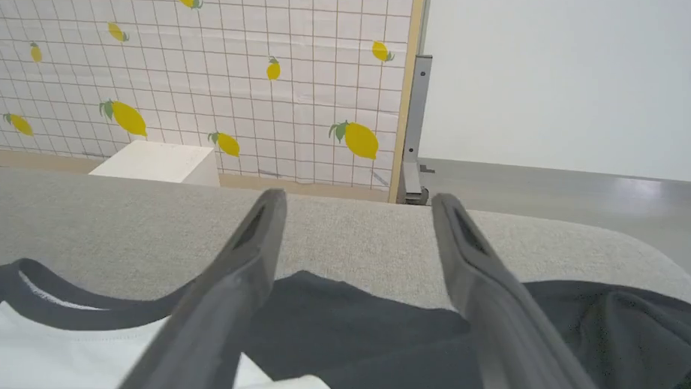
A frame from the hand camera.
1. What is the direct line distance between the spot at pixel [494, 44] and the spot at pixel [74, 84] (centimetres)?
Approximately 104.0 centimeters.
2. Which one is closer to the lens, the spot at pixel [680, 287] or the spot at pixel [207, 110], in this image?
I'd say the spot at pixel [680, 287].
3. Depth estimate for the spot at pixel [572, 60], please. I need it in centimetres.
86.7 centimeters.
